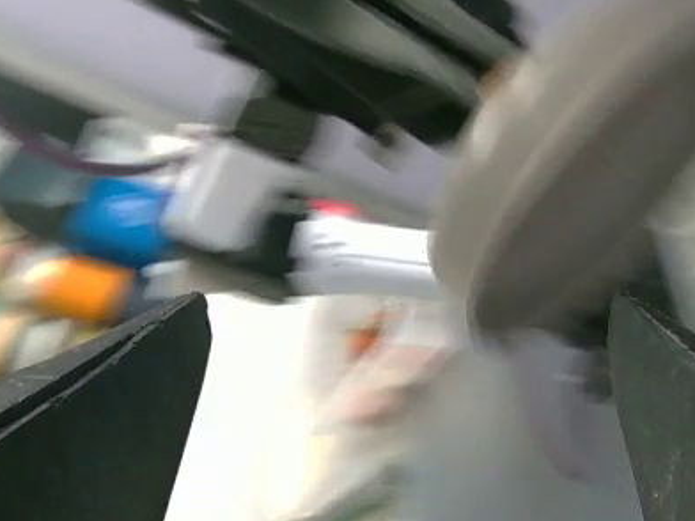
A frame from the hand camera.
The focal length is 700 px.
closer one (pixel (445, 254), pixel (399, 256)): Pixel (445, 254)
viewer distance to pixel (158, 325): 13 cm
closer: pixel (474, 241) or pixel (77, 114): Pixel (474, 241)
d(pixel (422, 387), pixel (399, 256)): 49 cm
